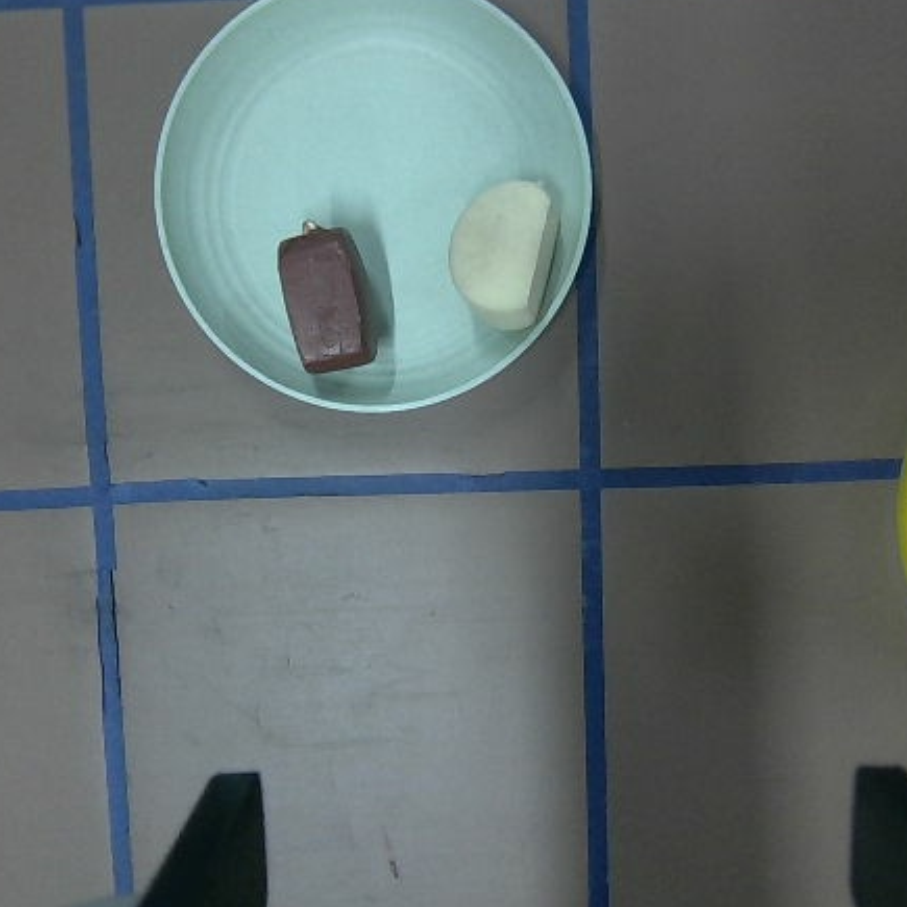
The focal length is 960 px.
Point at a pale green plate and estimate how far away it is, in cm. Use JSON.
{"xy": [372, 96], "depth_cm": 46.0}
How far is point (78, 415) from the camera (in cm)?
47.7
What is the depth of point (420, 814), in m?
0.485
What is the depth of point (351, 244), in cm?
43.4
